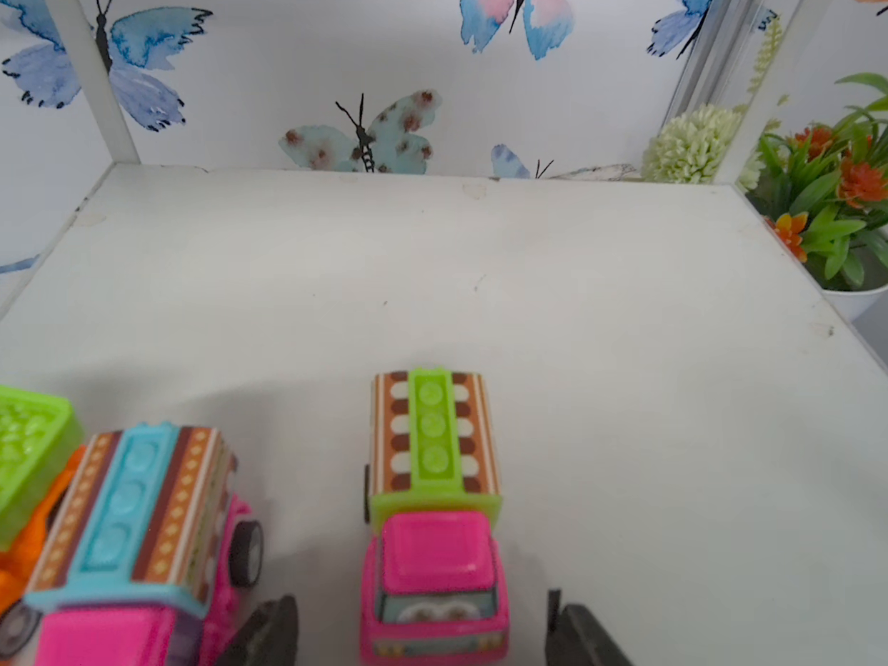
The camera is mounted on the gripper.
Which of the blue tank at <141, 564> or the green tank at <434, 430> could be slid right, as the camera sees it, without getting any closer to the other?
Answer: the green tank
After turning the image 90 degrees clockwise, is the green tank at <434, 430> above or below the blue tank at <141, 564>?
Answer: below
